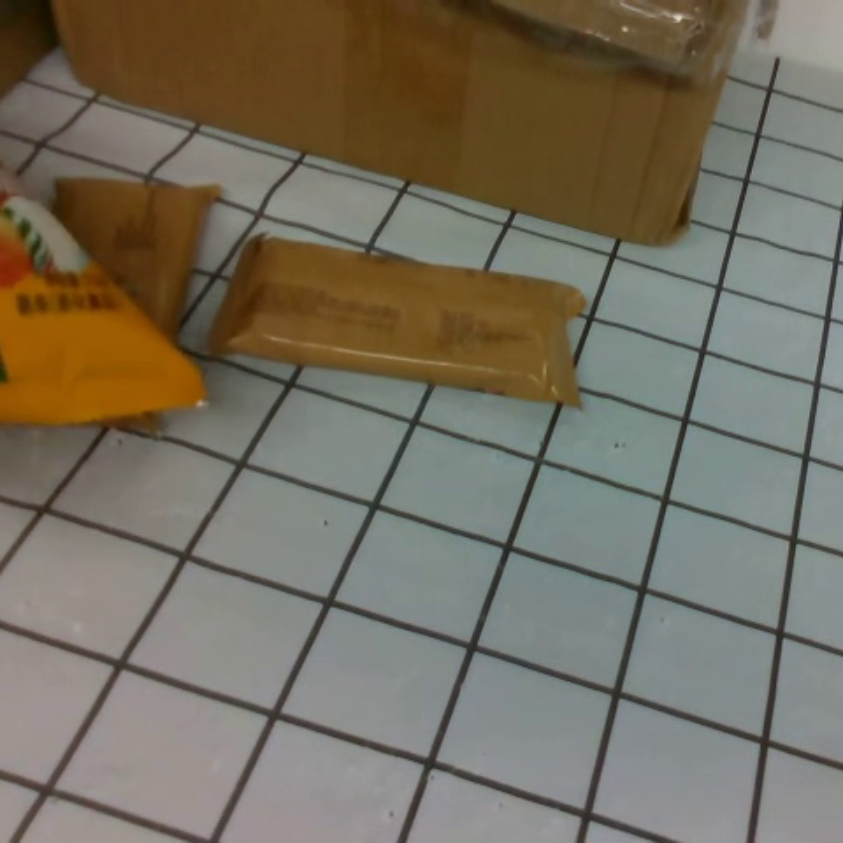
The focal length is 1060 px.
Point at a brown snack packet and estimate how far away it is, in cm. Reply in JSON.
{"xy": [306, 306], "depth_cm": 39.3}
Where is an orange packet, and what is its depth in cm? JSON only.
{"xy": [83, 359], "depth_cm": 31.5}
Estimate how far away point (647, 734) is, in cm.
32.9
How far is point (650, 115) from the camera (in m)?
0.409
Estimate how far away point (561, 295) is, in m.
0.422
